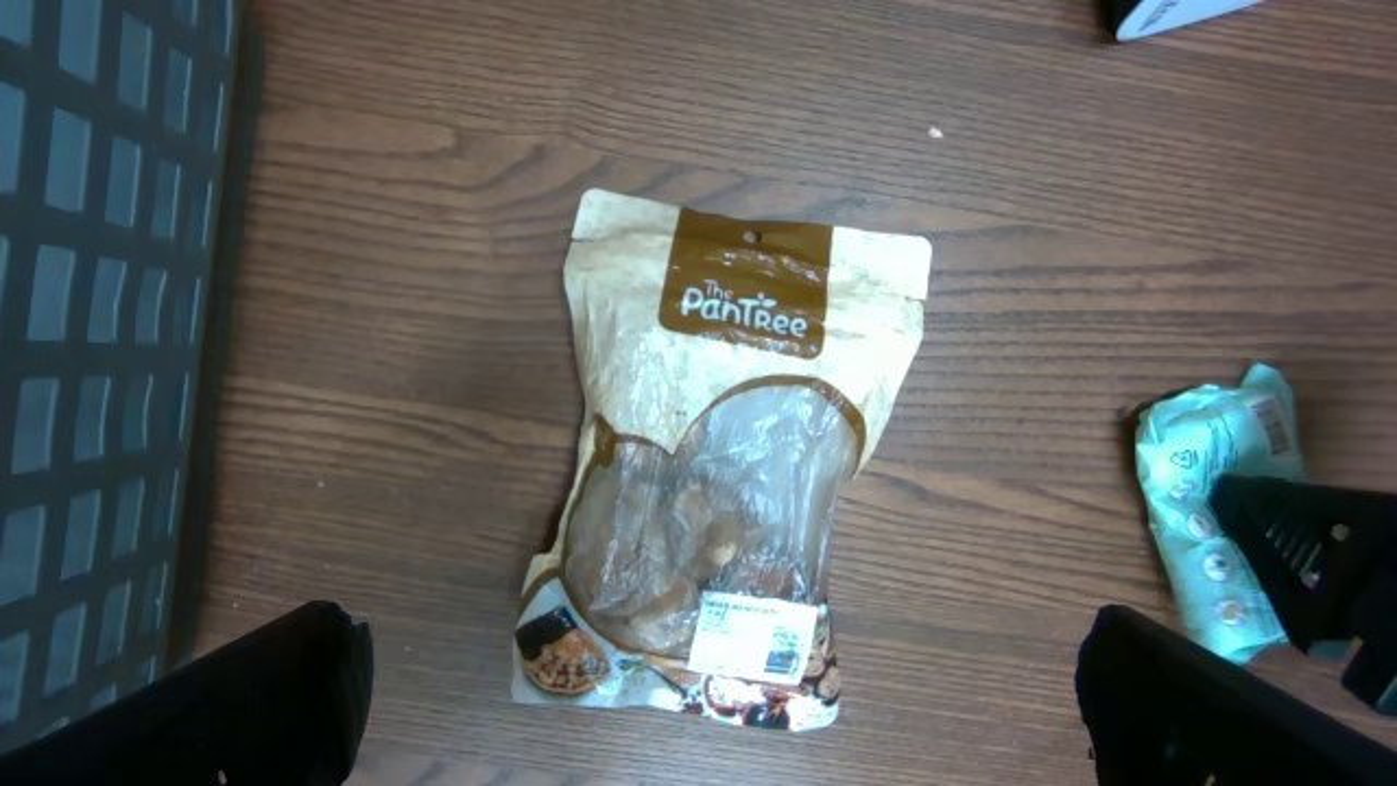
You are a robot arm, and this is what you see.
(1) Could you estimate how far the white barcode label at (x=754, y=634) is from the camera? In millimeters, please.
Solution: 295 millimeters.
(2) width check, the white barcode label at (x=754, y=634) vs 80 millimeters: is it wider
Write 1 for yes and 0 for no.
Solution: 0
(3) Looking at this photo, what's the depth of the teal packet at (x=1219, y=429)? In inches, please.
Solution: 12.6 inches.
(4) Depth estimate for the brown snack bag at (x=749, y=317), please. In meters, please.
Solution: 0.297 meters.
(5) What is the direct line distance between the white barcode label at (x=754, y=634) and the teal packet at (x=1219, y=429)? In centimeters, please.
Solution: 23.2 centimeters.
